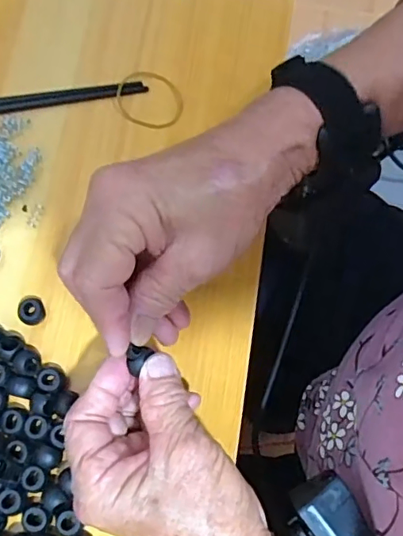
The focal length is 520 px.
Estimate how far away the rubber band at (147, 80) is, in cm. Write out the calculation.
Opposite edges: (116, 100), (183, 100)
Real size ≈ 4.9 cm
Size in pixels = 183 - 116 = 67 px
Depth = focal length × real size / size in pixels = 520 × 4.9 / 67 = 38.0 cm
